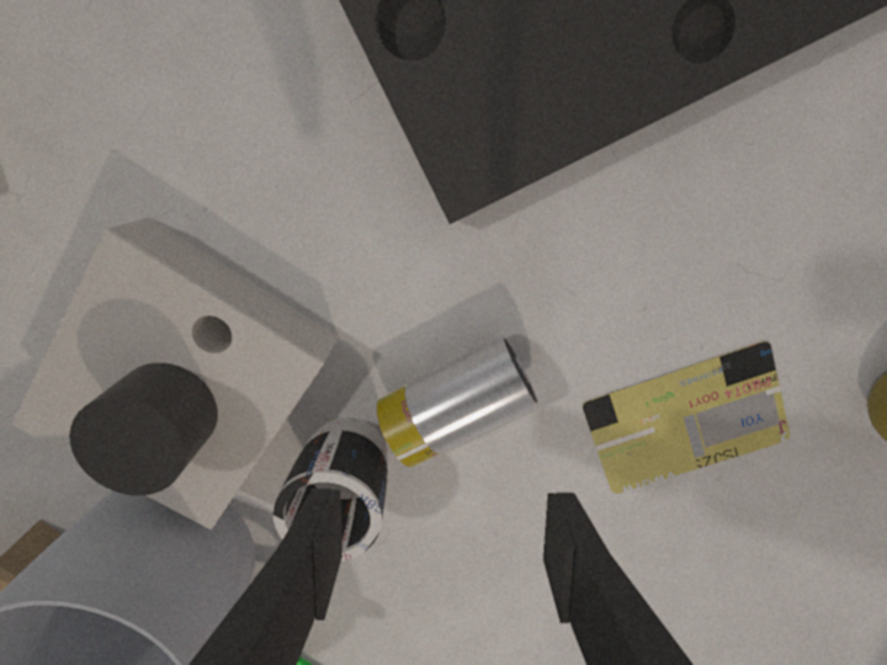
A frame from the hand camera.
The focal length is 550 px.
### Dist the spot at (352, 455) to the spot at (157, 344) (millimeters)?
About 87 mm.

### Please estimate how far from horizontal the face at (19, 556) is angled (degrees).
About 90°.

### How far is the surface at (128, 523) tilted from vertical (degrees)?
About 3°.

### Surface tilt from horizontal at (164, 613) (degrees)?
About 89°.

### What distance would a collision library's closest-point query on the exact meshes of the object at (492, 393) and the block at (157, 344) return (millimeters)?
About 28 mm.

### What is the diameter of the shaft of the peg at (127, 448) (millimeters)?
About 40 mm.

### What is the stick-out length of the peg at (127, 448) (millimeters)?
About 30 mm.

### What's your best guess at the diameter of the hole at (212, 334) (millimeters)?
About 16 mm.

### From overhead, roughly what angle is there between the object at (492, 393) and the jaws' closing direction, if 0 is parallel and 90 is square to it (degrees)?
About 30°.

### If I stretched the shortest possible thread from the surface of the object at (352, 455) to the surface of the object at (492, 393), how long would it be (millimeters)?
About 10 mm.

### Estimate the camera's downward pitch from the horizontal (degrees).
About 70°.

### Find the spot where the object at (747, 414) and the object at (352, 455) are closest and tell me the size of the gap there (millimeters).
About 92 mm.

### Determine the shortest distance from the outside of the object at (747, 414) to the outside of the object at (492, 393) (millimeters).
About 28 mm.

